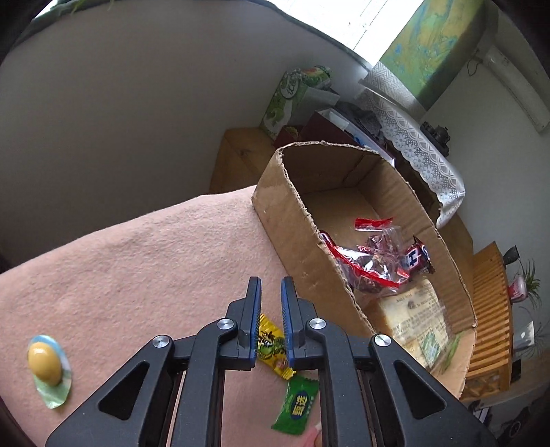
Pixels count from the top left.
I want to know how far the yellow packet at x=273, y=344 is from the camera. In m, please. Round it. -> 0.12 metres
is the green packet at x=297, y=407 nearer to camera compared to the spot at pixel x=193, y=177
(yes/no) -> Yes
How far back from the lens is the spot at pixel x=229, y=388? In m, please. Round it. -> 0.10 metres
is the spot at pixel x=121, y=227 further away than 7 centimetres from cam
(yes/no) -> Yes
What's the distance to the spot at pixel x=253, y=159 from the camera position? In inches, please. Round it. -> 24 inches
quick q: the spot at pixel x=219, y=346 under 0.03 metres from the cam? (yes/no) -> No
